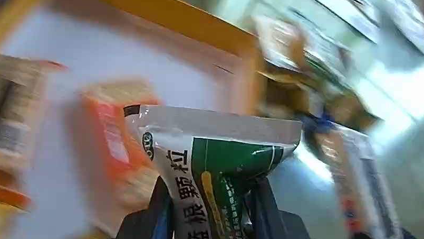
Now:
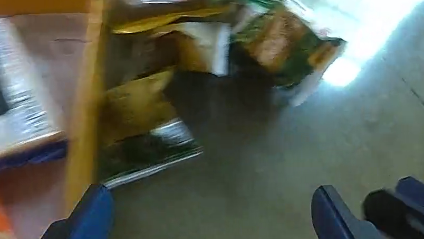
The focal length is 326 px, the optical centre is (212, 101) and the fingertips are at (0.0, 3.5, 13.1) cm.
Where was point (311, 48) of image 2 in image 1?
[365, 119]
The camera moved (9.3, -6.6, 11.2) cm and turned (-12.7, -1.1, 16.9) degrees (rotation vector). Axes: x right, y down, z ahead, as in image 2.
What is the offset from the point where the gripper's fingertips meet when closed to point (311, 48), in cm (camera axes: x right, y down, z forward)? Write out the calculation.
Match in image 1: (365, 119)
Lens distortion: too large to triangulate
Depth ≈ 19.8 cm
Right of the camera ≈ 6.3 cm
Down from the camera ≈ -3.3 cm
From the fingertips = (right, down, depth) - fingertips = (6.3, -3.3, 19.8) - (0.0, 3.5, 13.1) = (6.3, -6.8, 6.7) cm
Between the fingers? no
